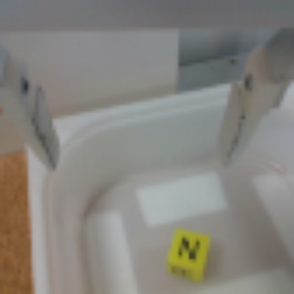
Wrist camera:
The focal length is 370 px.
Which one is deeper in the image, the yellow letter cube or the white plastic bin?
the white plastic bin
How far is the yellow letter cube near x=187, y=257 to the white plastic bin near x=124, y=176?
133 mm
